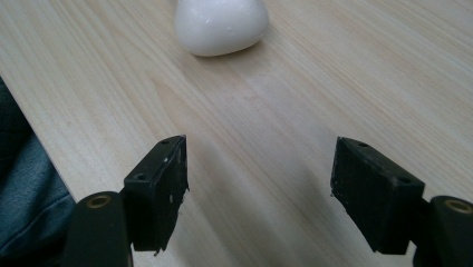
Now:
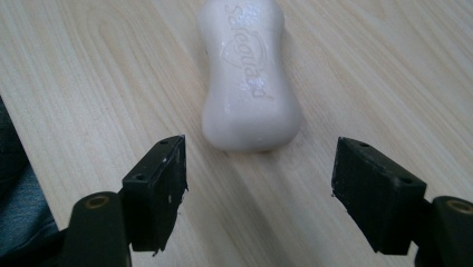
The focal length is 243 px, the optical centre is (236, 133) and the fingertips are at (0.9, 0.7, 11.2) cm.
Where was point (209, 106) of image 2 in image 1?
[179, 13]
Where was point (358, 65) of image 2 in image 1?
out of view
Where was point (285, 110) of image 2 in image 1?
[251, 6]
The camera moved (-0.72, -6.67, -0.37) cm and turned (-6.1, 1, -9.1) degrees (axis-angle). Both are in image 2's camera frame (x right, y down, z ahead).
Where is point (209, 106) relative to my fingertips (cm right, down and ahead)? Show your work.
Same point in image 1: (179, 13)
Lens distortion: small
Corrected for the turn = (179, 13) rotated by (6.1, -1, 9.1) degrees = (194, -30)
Parallax in y = -30 - 106 = -136 px
Pixels from centre = -30 - 133 = -163 px
Depth = (focal length * move down - pixels from centre * move ahead) / parallax = (243 * (-6.67) - (-163) * (-0.37)) / (-136) = (-1620.81 - 60.31) / (-136) = -1681.12 / (-136) = 12.4 cm
Right of the camera = (x - centre x) * depth / focal length = (209 - 236) * 12.4 / 243 = -1.4 cm
Down from the camera = (y - centre y) * depth / focal length = (106 - 133) * 12.4 / 243 = -1.4 cm
Offset = (right, down, depth) - fingertips = (-1.4, -1.4, 12.4) - (0.9, 0.7, 11.2) = (-2.3, -2.1, 1.2) cm
Is that point where the fingertips would close? no
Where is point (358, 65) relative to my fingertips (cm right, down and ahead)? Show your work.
Same point in image 1: out of view, so can't triangulate
Estimated depth ≈ 15.9 cm
Right of the camera = (x - centre x) * depth / focal length = (358 - 236) * 15.9 / 243 = 8.0 cm
Down from the camera = (y - centre y) * depth / focal length = (65 - 133) * 15.9 / 243 = -4.4 cm
Offset = (right, down, depth) - fingertips = (8.0, -4.4, 15.9) - (0.9, 0.7, 11.2) = (7.1, -5.1, 4.7) cm
Is that point where the fingertips would close? no
